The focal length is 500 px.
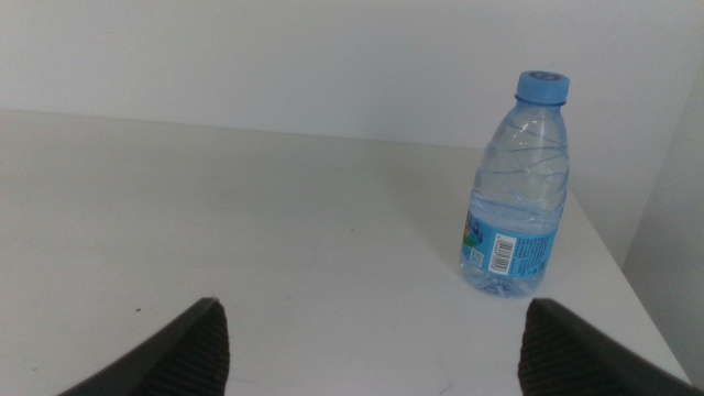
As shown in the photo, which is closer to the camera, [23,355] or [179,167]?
[23,355]

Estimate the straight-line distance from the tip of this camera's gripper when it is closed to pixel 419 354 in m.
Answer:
0.230

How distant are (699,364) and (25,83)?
89.0 centimetres

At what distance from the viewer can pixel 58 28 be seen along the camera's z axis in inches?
24.03

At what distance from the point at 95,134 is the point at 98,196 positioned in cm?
15.2

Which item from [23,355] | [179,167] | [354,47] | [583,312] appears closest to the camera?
[23,355]

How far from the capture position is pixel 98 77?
0.641 m

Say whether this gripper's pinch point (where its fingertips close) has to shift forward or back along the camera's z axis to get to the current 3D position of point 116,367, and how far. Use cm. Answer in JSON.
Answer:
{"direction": "back", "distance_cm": 3.6}

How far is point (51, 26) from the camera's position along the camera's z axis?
0.610 metres

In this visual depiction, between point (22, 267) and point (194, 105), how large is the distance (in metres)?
0.325

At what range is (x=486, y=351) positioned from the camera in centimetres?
33.9

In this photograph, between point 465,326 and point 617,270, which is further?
point 617,270

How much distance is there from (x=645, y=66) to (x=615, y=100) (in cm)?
4.9

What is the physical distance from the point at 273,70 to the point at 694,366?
0.607 metres

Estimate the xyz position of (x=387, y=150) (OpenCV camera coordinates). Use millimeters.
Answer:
(45, -59, 628)

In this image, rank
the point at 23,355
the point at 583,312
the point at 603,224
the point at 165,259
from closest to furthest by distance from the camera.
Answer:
the point at 23,355 < the point at 583,312 < the point at 165,259 < the point at 603,224

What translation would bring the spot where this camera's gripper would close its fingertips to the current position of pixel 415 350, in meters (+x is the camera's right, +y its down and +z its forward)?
(0.036, 0.072, 0.219)

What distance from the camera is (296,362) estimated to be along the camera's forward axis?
0.321 meters

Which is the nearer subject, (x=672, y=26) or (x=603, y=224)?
(x=672, y=26)

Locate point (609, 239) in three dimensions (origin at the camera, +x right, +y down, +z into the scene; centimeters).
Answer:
(37.3, 6.1, 72.4)

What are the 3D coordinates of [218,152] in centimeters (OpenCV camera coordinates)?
(-15.6, -5.3, 58.3)

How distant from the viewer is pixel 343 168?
1.878 feet

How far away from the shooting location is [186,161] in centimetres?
55.8

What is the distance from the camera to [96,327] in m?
0.335

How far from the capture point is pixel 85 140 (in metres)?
0.582

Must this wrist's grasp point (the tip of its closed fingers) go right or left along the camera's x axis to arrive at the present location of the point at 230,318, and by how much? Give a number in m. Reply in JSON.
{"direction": "left", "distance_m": 0.092}

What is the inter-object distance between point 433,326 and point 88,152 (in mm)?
427
